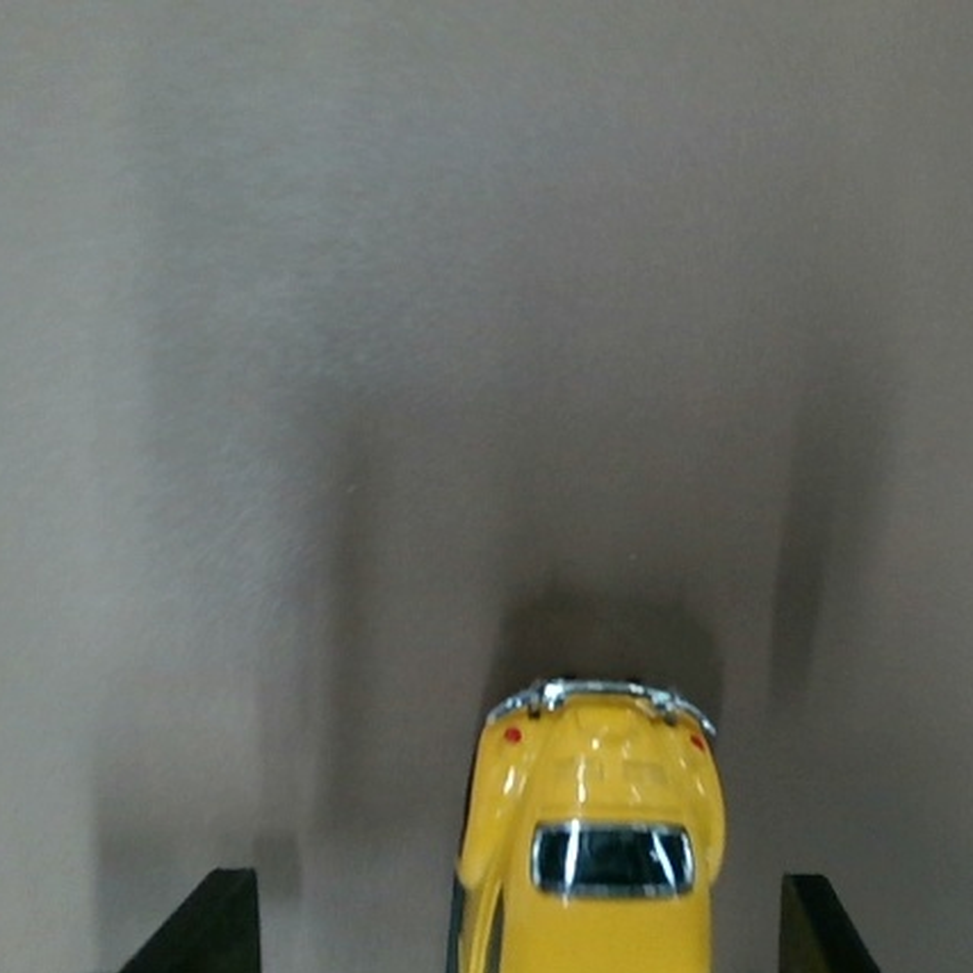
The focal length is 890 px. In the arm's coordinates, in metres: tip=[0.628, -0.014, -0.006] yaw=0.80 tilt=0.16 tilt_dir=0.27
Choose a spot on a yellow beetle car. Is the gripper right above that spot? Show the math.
Yellow beetle car: at (595, 912)
Where the gripper would land: (523, 890)
Error right in the image ≈ 0.009 m
Error up in the image ≈ 0.018 m (measured in the arm's xy plane; from this camera angle, the point appears below the landing spot)
Image right, in the arm's axes = (cos(yaw), sin(yaw)) = (cos(0.80), sin(0.80)) = (0.697, 0.717)
Image up, in the arm's axes = (-sin(yaw), cos(yaw)) = (-0.717, 0.697)
Move = error right × image right + error up × image up = 0.009 × (0.697, 0.717) + 0.018 × (-0.717, 0.697) = (-0.007, 0.019) m
New position = tip + move = (0.628, -0.014) + (-0.007, 0.019) = (0.621, 0.005) m
Length of the move = √((-0.007)² + 0.019²) = 0.02025 m
Lined up (within 0.02 m)? 0.02025 ≥ 0.02, so no
